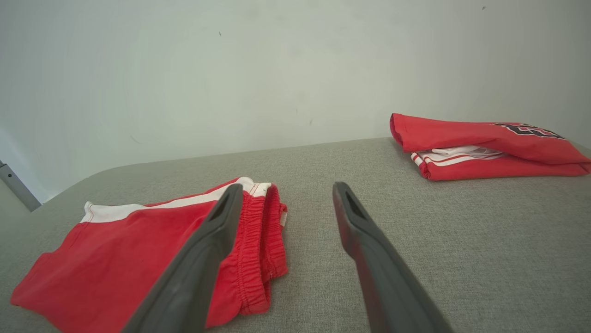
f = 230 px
### Compared to the spot at pixel 50,307, how much farther from the lens is the spot at pixel 80,200 (mm)? Return JSON.
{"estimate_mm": 211}

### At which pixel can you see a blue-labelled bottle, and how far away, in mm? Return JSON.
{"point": null, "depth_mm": null}

### Please tell me the depth of the garment at 139,259 as seen from the camera. (Unit: mm) Return JSON.
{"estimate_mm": 213}

